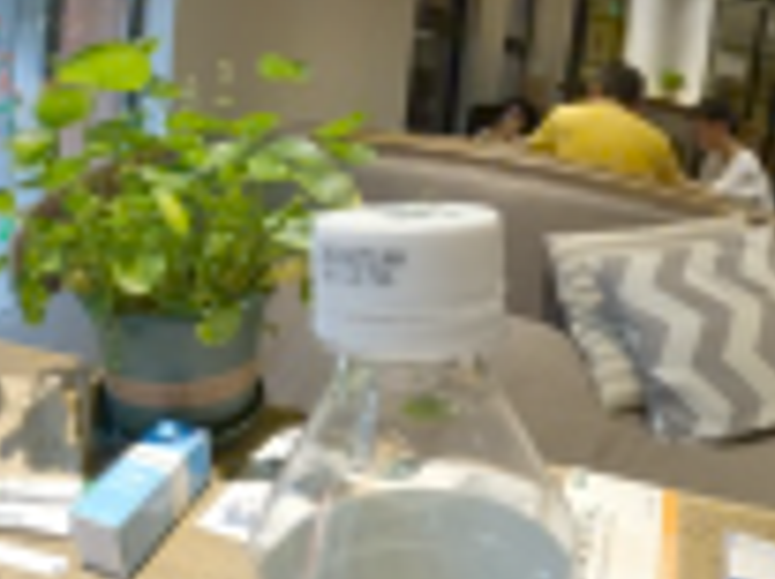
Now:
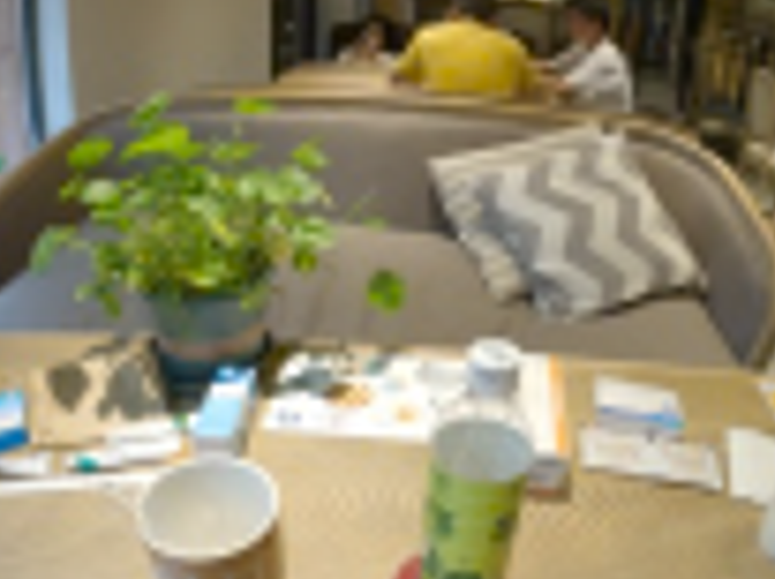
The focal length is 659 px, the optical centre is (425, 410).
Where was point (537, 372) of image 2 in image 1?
[645, 514]
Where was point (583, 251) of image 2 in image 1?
[714, 362]
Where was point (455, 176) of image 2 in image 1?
[575, 256]
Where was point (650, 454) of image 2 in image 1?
out of view
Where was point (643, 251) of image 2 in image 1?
out of view
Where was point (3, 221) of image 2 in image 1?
hidden
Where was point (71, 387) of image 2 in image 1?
out of view
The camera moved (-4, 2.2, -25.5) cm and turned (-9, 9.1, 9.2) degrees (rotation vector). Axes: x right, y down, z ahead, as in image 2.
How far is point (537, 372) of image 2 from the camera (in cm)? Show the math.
In image 1: (645, 514)
Lens distortion: too large to triangulate
Estimated depth ≈ 65.6 cm
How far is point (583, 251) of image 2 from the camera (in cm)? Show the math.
In image 1: (714, 362)
Lens distortion: too large to triangulate
Estimated depth ≈ 131.2 cm
